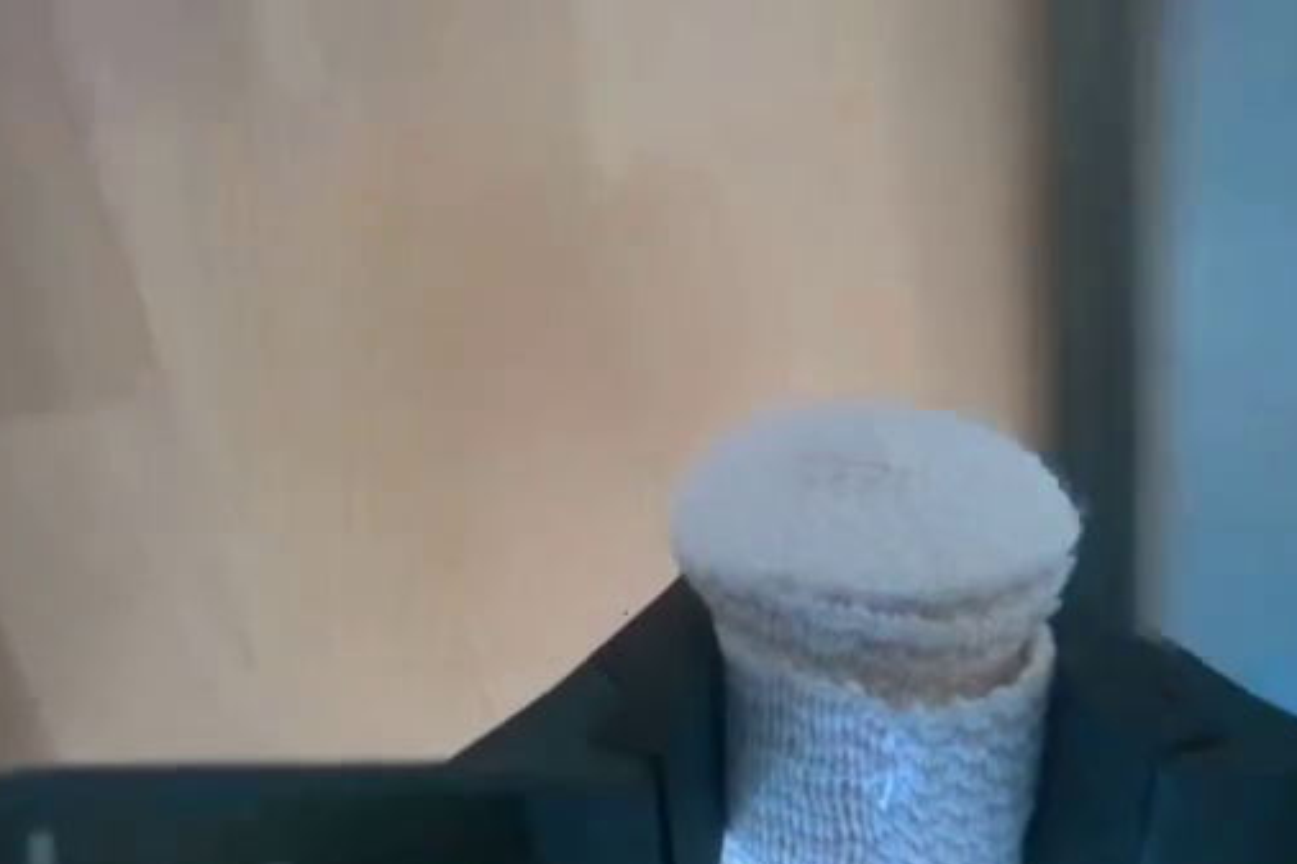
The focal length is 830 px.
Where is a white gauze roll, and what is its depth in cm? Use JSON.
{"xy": [877, 616], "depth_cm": 7.3}
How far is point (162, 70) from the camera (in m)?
0.146
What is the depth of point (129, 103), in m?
0.146
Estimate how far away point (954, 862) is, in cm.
7.7
